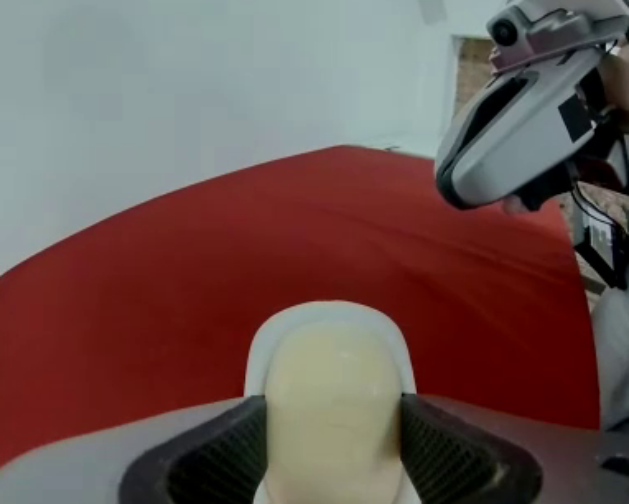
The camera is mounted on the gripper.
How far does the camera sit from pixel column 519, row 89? 9.7 cm
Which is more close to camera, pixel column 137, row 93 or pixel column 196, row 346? pixel column 196, row 346
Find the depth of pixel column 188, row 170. 59.1 cm
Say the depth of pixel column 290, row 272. 27.2 cm
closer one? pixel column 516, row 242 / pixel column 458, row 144 pixel column 458, row 144
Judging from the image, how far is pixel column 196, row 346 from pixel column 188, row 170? 54.0 cm
